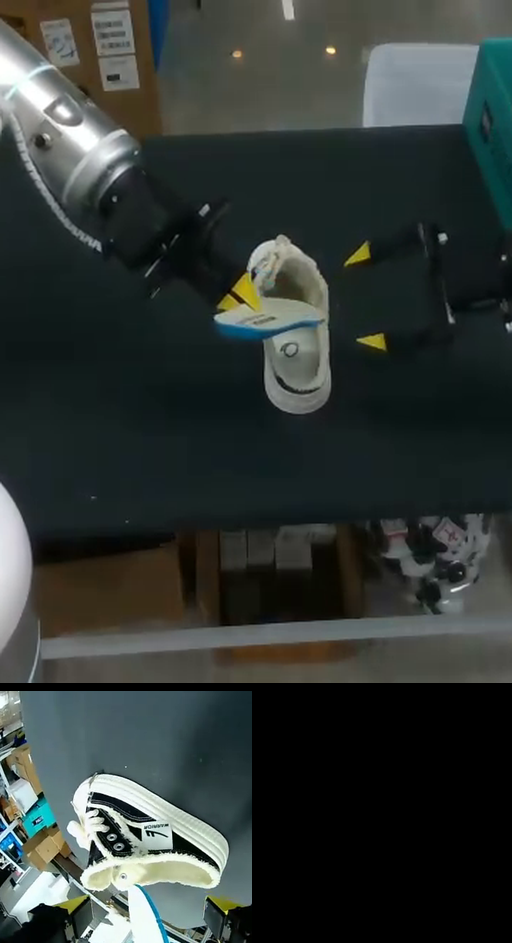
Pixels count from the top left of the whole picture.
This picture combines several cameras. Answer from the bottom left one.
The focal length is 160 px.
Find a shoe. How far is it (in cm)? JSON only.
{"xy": [146, 837], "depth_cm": 17.7}
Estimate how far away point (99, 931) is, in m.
2.37
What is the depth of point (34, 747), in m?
0.31
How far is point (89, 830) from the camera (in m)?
0.18
